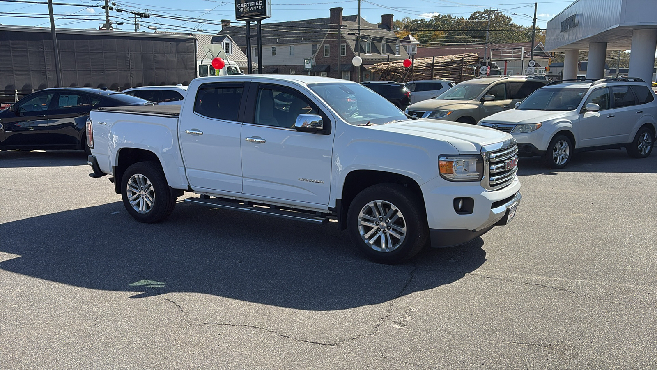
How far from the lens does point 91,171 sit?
1155 cm

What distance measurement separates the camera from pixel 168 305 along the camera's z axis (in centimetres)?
457

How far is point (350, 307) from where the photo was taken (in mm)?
4500

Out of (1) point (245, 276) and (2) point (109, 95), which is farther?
(2) point (109, 95)

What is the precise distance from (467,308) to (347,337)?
3.67 ft

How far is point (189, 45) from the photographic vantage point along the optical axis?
2617 cm

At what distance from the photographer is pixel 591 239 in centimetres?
636

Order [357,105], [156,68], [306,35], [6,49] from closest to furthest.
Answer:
[357,105] < [6,49] < [156,68] < [306,35]

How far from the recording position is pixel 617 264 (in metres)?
5.48

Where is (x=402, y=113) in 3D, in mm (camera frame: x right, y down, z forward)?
(929, -898, 6699)

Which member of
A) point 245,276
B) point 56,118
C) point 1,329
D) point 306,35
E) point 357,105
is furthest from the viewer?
point 306,35

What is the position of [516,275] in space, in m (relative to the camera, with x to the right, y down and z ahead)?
(1.84, 0.89, 5.20)

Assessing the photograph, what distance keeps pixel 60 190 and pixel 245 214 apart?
4.07 meters

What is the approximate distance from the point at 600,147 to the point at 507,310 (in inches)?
362

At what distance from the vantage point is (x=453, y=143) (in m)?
5.11

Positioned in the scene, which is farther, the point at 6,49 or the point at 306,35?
the point at 306,35

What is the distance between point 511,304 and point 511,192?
1482mm

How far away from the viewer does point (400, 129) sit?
5.52m

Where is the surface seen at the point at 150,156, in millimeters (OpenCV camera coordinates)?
(-2454, -399, 7328)

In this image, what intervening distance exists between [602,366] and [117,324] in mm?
3547

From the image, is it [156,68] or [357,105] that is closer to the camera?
[357,105]

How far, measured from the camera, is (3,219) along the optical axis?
748 cm

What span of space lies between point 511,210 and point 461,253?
0.73 m
